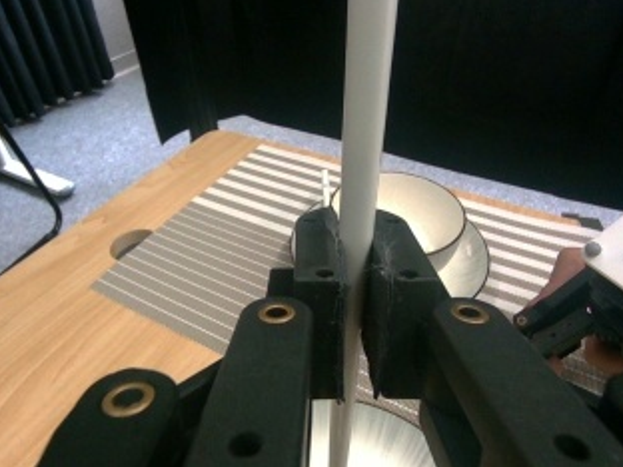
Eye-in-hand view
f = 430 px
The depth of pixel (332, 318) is 3.1 inches.
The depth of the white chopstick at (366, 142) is 3.1 inches.
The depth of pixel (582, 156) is 45.8 inches.
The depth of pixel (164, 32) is 52.0 inches.
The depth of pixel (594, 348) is 10.7 inches.
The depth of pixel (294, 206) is 19.4 inches.
